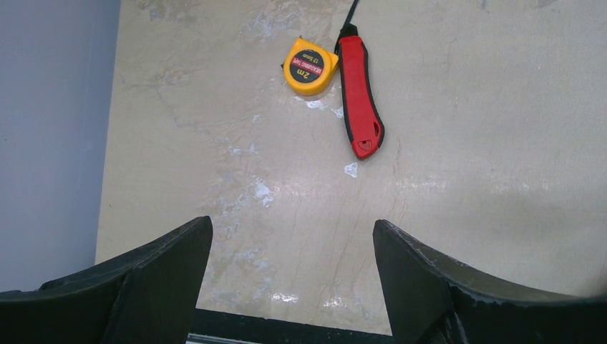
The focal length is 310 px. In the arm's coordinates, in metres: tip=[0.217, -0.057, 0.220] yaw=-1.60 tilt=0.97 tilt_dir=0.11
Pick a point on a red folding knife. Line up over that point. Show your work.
Red folding knife: at (360, 97)
Going straight down, the gripper lands at: (337, 215)
Offset right in the picture ≈ 0.028 m
Offset up in the picture ≈ 0.131 m
Picture right, in the arm's axes = (cos(yaw), sin(yaw)) = (cos(-1.60), sin(-1.60)) = (-0.029, -1.000)
Picture up, in the arm's axes = (-sin(yaw), cos(yaw)) = (1.000, -0.029)
Move = offset right × picture right + offset up × picture up = 0.028 × (-0.029, -1.000) + 0.131 × (1.000, -0.029) = (0.130, -0.032) m
Goal = tip + move = (0.217, -0.057) + (0.130, -0.032) = (0.347, -0.089) m
Distance to move = √(0.130² + (-0.032)²) = 0.134 m
Already lined up (within 0.02 m)? 0.134 ≥ 0.02, so no
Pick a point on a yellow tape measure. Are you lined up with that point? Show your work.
Yellow tape measure: at (309, 66)
Going straight down, the gripper lands at: (337, 215)
Offset right in the picture ≈ -0.028 m
Offset up in the picture ≈ 0.170 m
Picture right, in the arm's axes = (cos(yaw), sin(yaw)) = (cos(-1.60), sin(-1.60)) = (-0.029, -1.000)
Picture up, in the arm's axes = (-sin(yaw), cos(yaw)) = (1.000, -0.029)
Move = offset right × picture right + offset up × picture up = -0.028 × (-0.029, -1.000) + 0.170 × (1.000, -0.029) = (0.171, 0.023) m
Goal = tip + move = (0.217, -0.057) + (0.171, 0.023) = (0.388, -0.034) m
Distance to move = √(0.171² + 0.023²) = 0.173 m
Lined up (within 0.02 m)? 0.173 ≥ 0.02, so no
